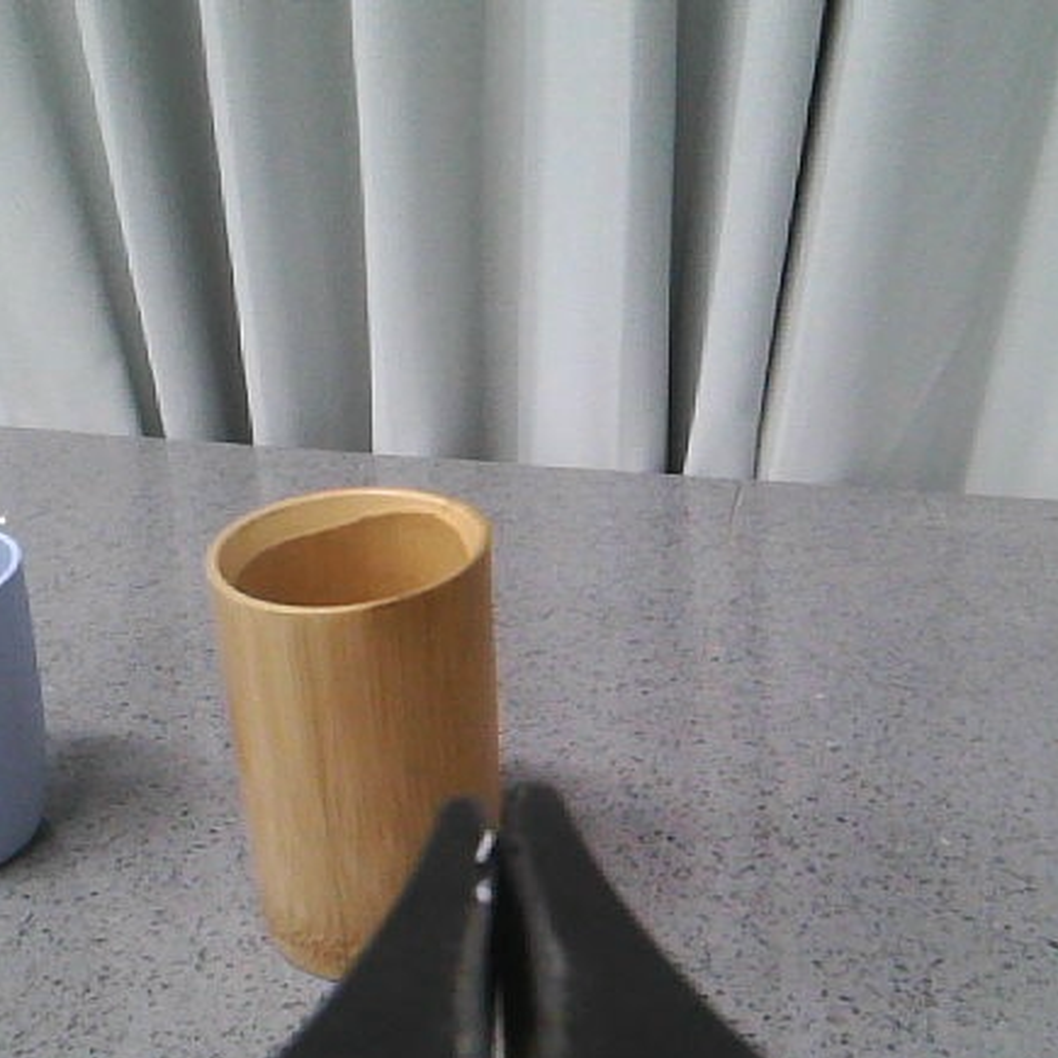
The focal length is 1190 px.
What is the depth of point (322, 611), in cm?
30.2
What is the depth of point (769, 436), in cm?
69.8
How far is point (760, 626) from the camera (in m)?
0.55
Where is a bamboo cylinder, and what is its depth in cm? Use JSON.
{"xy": [366, 784], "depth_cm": 32.5}
